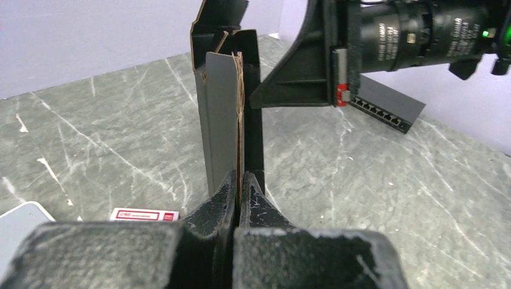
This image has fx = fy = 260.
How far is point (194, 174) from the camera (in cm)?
34.4
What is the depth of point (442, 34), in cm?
20.2
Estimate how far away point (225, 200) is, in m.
0.098
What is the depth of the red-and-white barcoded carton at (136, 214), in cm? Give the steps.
True size ≈ 6.8 cm
Opposite edges: (111, 214), (178, 215)
Size in the image = √((178 − 111)² + (215 − 214)²) = 67 px
Distance = focal length × true size / size in the image = 260 × 6.8 / 67 = 26.4 cm
